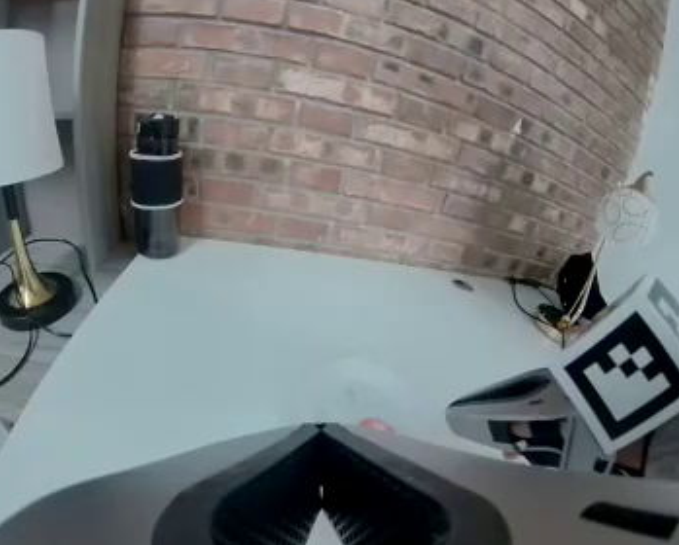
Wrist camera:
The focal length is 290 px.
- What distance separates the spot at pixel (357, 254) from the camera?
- approx. 69.1 centimeters
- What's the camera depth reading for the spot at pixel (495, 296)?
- approx. 70.1 centimeters
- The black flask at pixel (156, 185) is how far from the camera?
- approx. 42.0 centimeters
